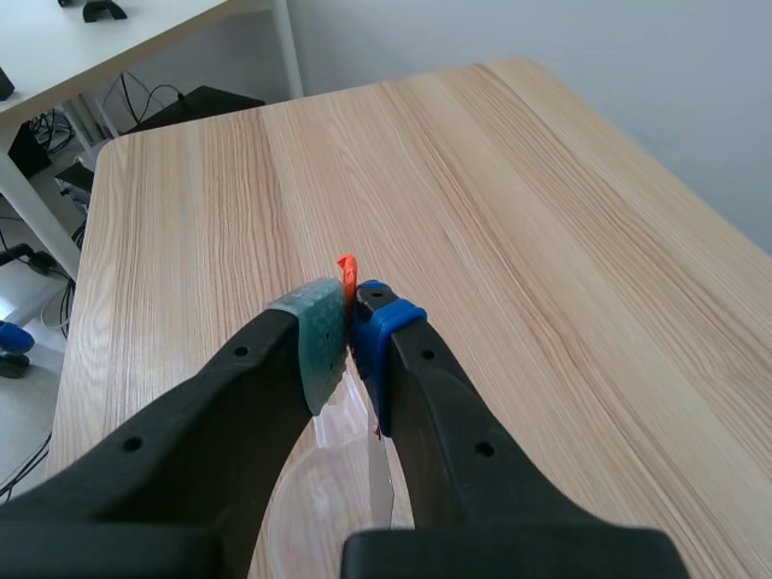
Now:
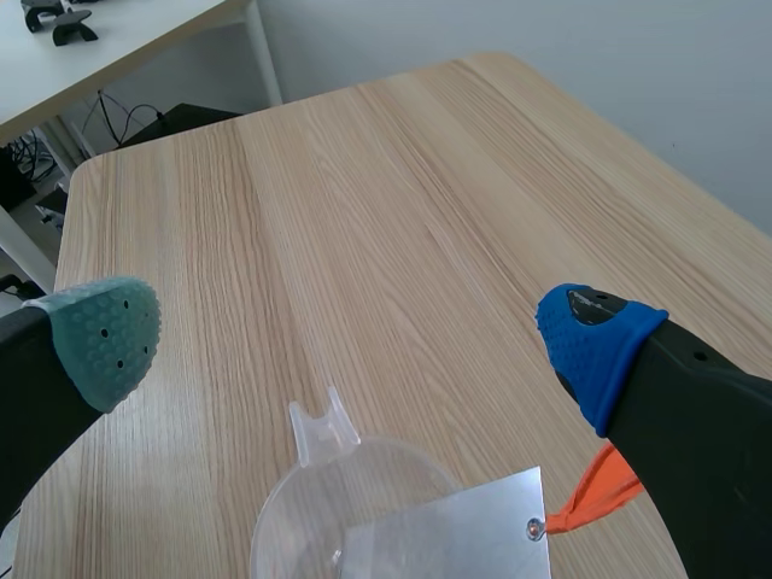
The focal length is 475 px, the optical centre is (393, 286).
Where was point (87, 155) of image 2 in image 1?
[107, 131]
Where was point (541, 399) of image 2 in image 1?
[544, 402]
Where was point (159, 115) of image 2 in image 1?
[180, 96]
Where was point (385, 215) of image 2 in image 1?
[403, 214]
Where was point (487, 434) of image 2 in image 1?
hidden
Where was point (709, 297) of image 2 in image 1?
[712, 315]
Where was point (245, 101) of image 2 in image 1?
[265, 87]
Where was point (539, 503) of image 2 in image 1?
hidden
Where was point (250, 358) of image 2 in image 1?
hidden
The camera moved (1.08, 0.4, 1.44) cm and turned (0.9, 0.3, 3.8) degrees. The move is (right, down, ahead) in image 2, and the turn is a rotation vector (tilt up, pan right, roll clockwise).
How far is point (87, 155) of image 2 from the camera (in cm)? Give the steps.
Match in image 1: (107, 131)
Lens distortion: small
Corrected for the turn = (107, 131) rotated by (-0.9, -0.3, -3.8) degrees = (96, 158)
Parallax in x = 96 - 87 = 9 px, too small to triangulate
Estimated depth: about 93.7 cm
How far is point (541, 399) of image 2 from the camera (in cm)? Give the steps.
Match in image 1: (544, 402)
Lens distortion: small
Corrected for the turn = (544, 402) rotated by (-0.9, -0.3, -3.8) degrees = (549, 400)
Parallax in x = 549 - 541 = 8 px, too small to triangulate
Estimated depth: about 31.7 cm
